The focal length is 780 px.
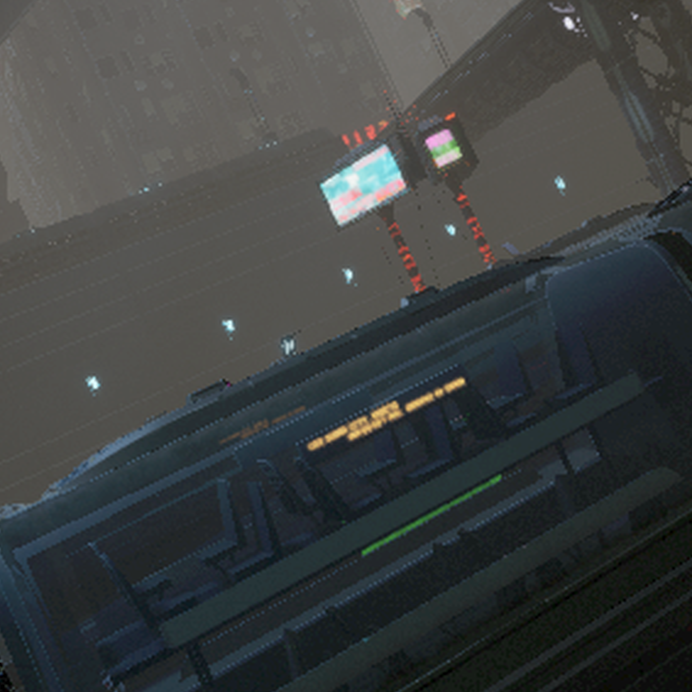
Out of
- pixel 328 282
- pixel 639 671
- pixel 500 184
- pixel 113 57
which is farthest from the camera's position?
pixel 113 57

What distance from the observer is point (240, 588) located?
22.4 ft

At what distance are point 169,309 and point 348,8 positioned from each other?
28457mm

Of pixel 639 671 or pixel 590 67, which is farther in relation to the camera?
pixel 590 67

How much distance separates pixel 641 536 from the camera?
27.4ft

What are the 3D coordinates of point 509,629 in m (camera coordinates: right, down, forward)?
(1.43, 2.62, 7.52)

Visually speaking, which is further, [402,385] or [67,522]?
[67,522]

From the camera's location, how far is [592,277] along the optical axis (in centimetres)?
1041

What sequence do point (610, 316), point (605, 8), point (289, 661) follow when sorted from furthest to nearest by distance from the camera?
point (605, 8), point (610, 316), point (289, 661)

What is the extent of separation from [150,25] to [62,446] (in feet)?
91.6

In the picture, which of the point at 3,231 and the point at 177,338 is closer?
the point at 177,338

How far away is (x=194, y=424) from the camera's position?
303 inches

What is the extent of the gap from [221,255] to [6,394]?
34.7 feet

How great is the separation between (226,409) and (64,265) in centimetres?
2502

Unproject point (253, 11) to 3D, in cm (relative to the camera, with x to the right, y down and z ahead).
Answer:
(-598, -2043, 4784)

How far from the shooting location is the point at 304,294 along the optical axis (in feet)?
112

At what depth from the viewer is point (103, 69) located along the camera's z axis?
42.1 m

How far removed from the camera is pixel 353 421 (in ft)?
24.5

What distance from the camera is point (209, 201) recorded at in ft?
109

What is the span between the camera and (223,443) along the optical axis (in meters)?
13.7

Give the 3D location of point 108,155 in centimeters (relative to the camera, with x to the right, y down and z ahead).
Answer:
(-1365, -1085, 4300)

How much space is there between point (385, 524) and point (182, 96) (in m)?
42.4

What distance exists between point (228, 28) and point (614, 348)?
40.7 meters
